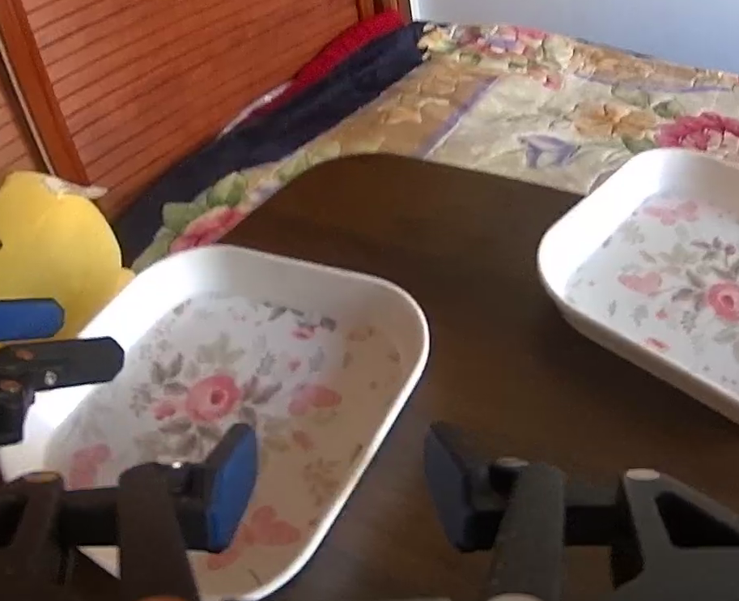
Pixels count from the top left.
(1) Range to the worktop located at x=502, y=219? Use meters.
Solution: 0.282m
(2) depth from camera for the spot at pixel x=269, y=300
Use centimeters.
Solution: 25.4cm
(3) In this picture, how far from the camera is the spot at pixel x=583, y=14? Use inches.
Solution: 65.3in
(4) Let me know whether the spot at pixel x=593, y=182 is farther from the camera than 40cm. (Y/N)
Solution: Y
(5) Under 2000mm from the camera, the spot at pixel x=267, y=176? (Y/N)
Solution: Y
